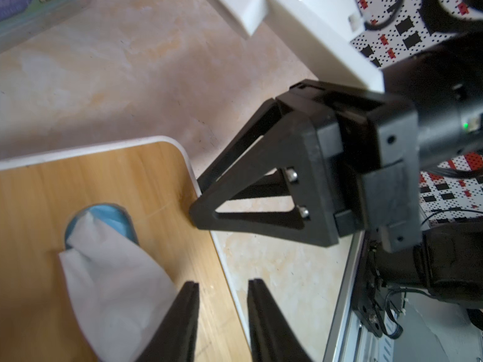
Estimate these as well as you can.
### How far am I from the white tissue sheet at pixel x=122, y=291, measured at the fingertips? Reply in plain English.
Right now, the white tissue sheet at pixel x=122, y=291 is 4.5 cm from the gripper tips.

